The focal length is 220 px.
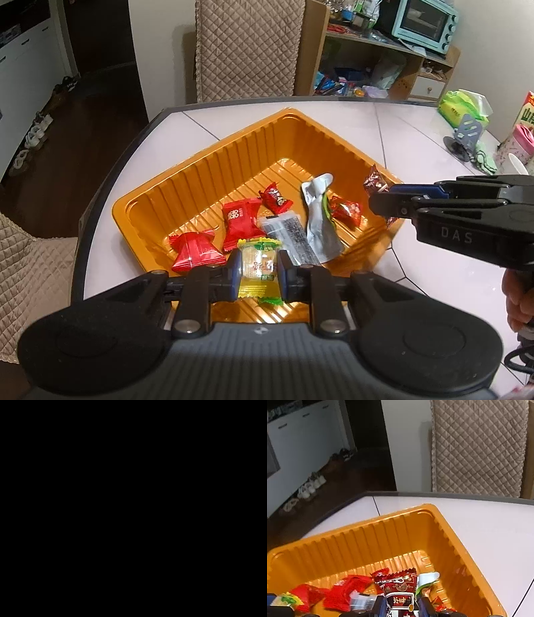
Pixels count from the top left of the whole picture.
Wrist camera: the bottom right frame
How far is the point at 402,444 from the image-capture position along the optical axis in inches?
52.33

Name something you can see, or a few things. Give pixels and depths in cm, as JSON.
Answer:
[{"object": "dark red candy", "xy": [401, 604], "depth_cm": 12.8}]

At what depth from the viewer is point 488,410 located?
85.1cm

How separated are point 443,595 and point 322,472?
255.0cm

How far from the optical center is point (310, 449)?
2.40 m

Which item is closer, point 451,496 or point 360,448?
point 451,496

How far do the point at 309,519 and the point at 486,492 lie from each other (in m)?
1.50

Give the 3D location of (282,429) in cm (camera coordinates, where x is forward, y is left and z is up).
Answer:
(197.4, 118.6, 86.3)

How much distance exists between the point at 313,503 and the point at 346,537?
195.6cm

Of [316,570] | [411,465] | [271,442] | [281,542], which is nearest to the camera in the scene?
[316,570]

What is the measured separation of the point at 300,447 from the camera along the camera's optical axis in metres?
2.25

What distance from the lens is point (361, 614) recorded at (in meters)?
0.09

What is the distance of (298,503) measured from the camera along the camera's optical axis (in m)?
2.13

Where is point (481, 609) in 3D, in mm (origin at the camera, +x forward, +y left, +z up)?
(198, -83, -99)

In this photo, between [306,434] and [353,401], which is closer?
[306,434]

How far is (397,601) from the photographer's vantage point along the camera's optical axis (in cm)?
13.0

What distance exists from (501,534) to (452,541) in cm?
14.7

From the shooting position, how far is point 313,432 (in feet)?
7.93
